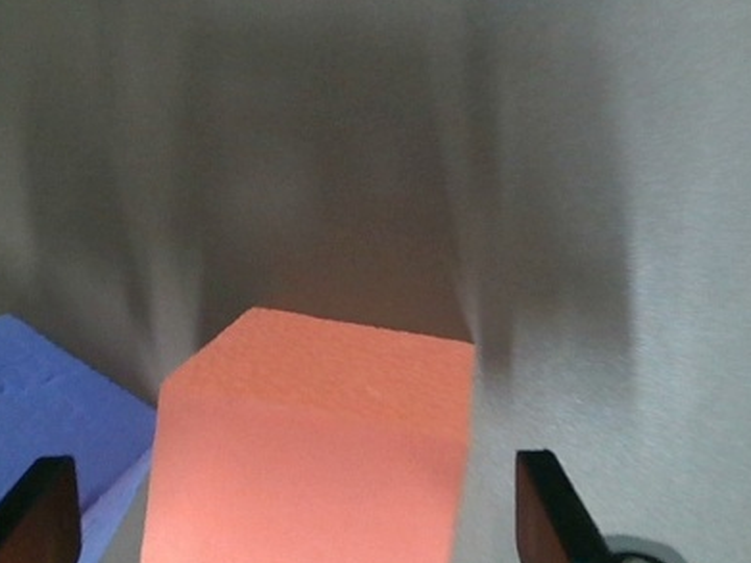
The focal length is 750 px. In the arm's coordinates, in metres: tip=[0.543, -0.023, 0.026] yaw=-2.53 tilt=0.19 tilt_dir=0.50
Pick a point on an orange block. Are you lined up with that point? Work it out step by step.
Orange block: at (312, 452)
Going straight down, the gripper lands at: (299, 462)
Gap right in the picture ~ 0.010 m
Gap up in the picture ~ 0.015 m
Picture right, in the arm's axes = (cos(yaw), sin(yaw)) = (cos(-2.53), sin(-2.53)) = (-0.819, -0.574)
Picture up, in the arm's axes = (-sin(yaw), cos(yaw)) = (0.574, -0.819)
Move = gap right * picture right + gap up * picture up = 0.010 * (-0.819, -0.574) + 0.015 * (0.574, -0.819) = (0.000, -0.018) m
Target = tip + move = (0.543, -0.023) + (0.000, -0.018) = (0.543, -0.041) m
Distance to move = sqrt(0.000**2 + (-0.018)**2) = 0.018 m
Lined up (within 0.02 m)? 0.018 < 0.02, so yes
